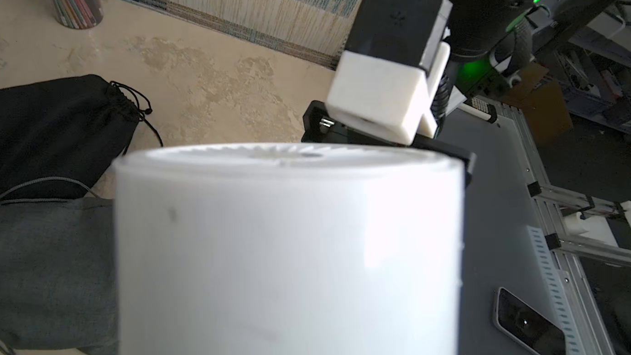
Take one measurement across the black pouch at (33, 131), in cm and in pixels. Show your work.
Physical size ≈ 12.2 cm
Edge pixels: (26, 84), (41, 177)
Apparent size = √((41 - 26)² + (177 - 84)²) = 94 px
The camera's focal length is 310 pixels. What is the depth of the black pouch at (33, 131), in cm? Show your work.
Distance from the camera = focal length · physical size / apparent size = 310 · 12.2 / 94 = 40.2 cm
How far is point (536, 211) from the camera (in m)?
0.718
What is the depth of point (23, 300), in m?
0.332
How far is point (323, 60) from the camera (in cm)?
77.6
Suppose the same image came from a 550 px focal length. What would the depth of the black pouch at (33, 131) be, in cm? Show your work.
Distance from the camera = focal length · physical size / apparent size = 550 · 12.2 / 94 = 71.4 cm
